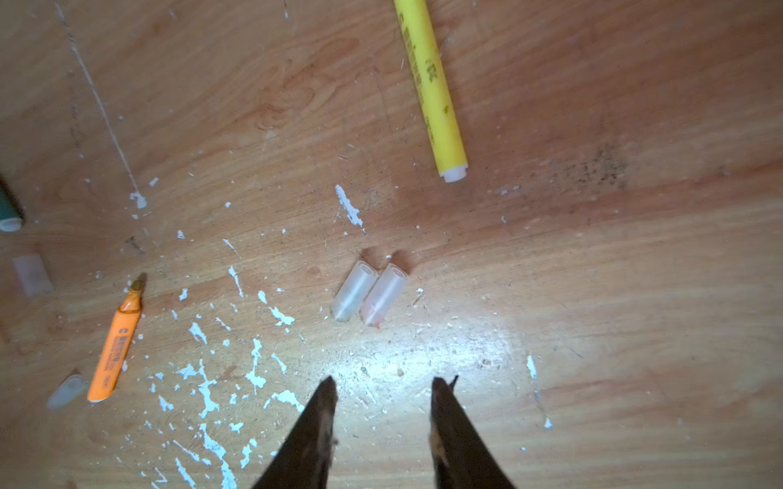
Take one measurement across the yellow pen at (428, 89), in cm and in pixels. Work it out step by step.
Actual span: about 1.5 cm
Edge pixels: (417, 92), (446, 85)
Span in pixels = sqrt((446 - 417)^2 + (92 - 85)^2) = 30 px
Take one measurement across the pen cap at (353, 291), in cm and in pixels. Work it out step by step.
Actual span: about 3.7 cm
Edge pixels: (336, 320), (369, 266)
Span in pixels = sqrt((369 - 336)^2 + (320 - 266)^2) = 63 px
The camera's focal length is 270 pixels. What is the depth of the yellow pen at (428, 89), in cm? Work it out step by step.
Distance = focal length * actual span / span in pixels = 270 * 1.5 / 30 = 13.5 cm
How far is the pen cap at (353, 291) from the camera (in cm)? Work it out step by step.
Distance = focal length * actual span / span in pixels = 270 * 3.7 / 63 = 15.9 cm
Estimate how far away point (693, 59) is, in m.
0.124
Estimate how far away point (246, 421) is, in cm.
21.7
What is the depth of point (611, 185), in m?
0.138
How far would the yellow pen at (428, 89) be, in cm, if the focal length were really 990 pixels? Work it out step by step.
Distance = focal length * actual span / span in pixels = 990 * 1.5 / 30 = 49.5 cm
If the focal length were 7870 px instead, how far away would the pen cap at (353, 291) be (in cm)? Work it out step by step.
Distance = focal length * actual span / span in pixels = 7870 * 3.7 / 63 = 462.2 cm
